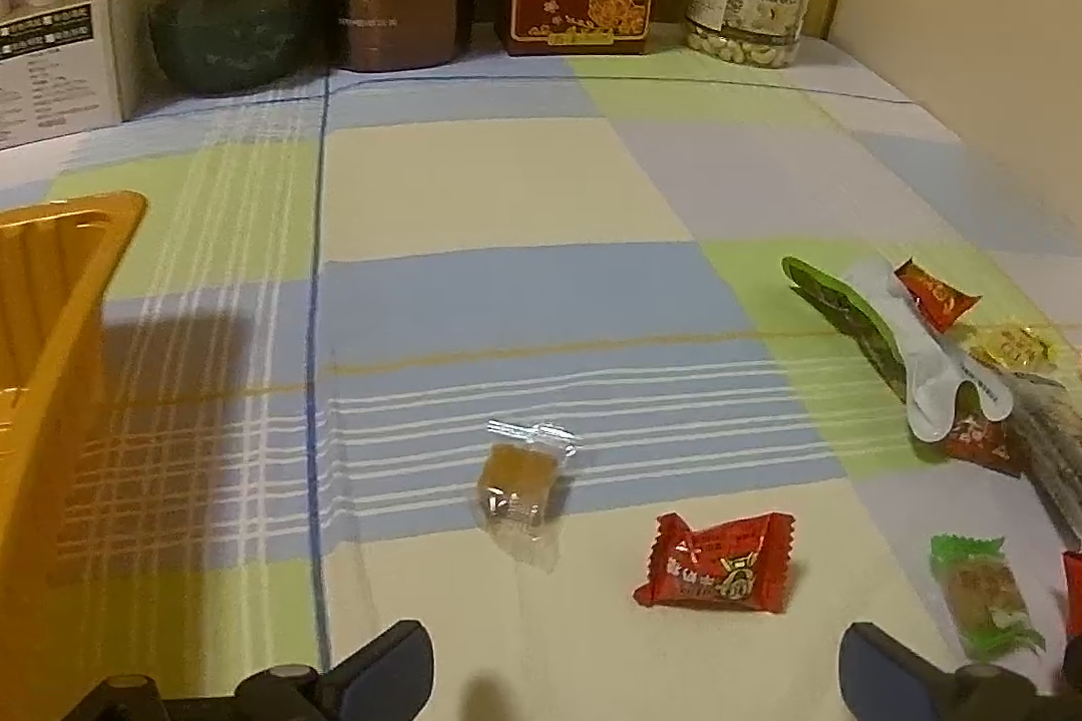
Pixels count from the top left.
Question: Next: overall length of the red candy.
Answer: 1.6 in

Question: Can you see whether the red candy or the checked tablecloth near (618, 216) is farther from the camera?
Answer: the checked tablecloth

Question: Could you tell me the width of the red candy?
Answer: 0.9 in

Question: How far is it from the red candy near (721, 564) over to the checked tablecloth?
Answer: 8.3 in

